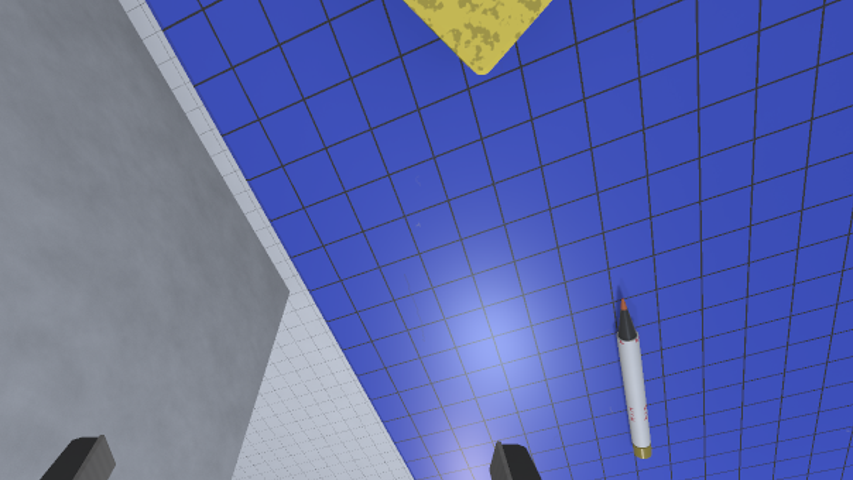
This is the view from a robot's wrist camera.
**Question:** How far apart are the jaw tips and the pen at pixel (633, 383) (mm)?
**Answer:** approx. 182 mm

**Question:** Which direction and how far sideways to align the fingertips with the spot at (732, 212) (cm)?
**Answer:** right by 15.6 cm

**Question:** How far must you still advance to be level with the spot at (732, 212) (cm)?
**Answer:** approx. 10.1 cm

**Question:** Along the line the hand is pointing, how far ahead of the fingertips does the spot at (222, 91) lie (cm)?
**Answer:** approx. 10.7 cm

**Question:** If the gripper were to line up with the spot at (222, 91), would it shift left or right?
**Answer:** left

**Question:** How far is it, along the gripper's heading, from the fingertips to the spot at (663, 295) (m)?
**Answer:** approx. 0.102 m

